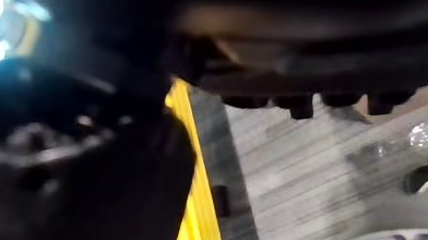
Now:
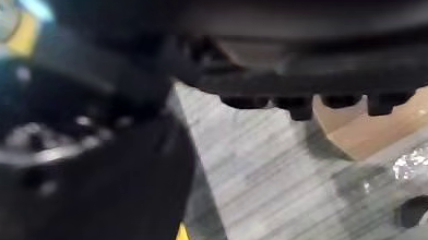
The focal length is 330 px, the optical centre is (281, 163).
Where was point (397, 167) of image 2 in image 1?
[414, 134]
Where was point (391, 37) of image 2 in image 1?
on the gripper
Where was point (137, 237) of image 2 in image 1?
on the gripper
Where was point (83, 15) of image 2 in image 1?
on the gripper
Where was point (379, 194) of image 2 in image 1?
[392, 159]
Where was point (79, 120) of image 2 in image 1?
on the gripper
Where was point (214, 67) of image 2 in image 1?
on the gripper
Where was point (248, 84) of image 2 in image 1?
on the gripper
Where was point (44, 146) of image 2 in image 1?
on the gripper
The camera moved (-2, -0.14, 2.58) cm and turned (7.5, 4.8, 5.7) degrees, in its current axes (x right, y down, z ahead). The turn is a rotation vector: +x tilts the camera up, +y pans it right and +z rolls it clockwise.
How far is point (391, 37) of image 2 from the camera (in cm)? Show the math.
In image 1: it moves with the camera, so can't triangulate
Estimated depth: about 5.6 cm
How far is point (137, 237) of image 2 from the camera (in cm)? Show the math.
In image 1: it moves with the camera, so can't triangulate
Estimated depth: about 6.1 cm
